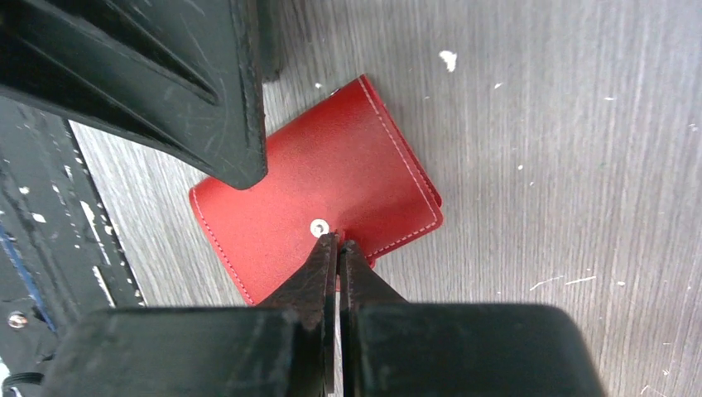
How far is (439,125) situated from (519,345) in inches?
6.25

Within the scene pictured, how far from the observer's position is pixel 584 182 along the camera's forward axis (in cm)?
19.0

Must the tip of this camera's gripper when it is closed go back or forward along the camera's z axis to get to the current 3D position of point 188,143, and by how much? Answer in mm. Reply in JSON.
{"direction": "back", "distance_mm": 45}

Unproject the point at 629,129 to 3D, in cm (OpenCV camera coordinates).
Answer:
(14.3, -3.7, 18.0)

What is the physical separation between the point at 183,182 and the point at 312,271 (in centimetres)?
12.0

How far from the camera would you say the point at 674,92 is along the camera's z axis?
0.173 metres

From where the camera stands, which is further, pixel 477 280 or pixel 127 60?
pixel 477 280

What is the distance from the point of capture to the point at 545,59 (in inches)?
6.59

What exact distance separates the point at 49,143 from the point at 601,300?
12.86 inches

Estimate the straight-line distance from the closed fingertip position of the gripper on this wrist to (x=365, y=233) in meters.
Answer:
0.021

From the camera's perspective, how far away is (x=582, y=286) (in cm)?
21.5

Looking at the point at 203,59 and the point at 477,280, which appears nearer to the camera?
the point at 203,59

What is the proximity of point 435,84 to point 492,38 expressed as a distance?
32 mm

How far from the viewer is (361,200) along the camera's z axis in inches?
6.44

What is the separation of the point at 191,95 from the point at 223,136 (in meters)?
0.015

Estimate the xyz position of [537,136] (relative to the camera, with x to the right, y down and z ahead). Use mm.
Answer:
(97, -34, 181)

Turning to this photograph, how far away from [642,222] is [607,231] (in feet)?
0.064

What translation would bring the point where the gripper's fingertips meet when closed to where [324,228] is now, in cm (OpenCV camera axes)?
(-0.7, -0.6, 2.0)

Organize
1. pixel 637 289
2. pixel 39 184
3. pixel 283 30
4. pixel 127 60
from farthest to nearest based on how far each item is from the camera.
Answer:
1. pixel 637 289
2. pixel 39 184
3. pixel 283 30
4. pixel 127 60

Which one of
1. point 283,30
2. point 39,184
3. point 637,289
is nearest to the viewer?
point 283,30

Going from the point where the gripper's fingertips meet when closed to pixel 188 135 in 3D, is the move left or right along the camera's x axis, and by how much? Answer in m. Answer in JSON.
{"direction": "left", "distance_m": 0.042}

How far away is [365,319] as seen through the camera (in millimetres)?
38

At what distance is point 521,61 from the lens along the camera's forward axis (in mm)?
168

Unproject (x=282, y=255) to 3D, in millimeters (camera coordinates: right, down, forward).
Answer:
(-31, 26, 176)

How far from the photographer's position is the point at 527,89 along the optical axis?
173 millimetres

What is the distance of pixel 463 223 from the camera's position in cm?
19.9

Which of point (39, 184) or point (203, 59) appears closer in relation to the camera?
point (203, 59)
